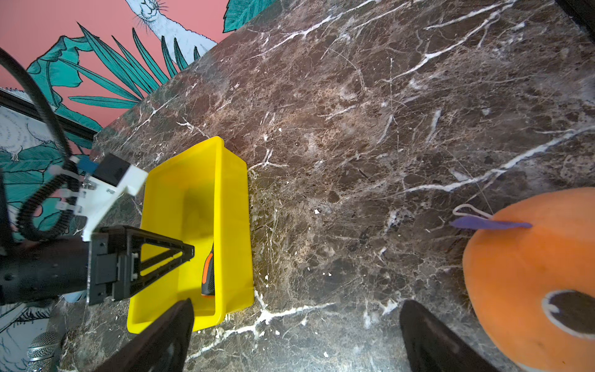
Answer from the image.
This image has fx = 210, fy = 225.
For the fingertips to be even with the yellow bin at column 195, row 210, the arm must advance 0.28 m.
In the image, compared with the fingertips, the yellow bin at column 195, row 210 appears higher.
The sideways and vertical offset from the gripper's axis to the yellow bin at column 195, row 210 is 0.19 m to the left and 0.12 m down.
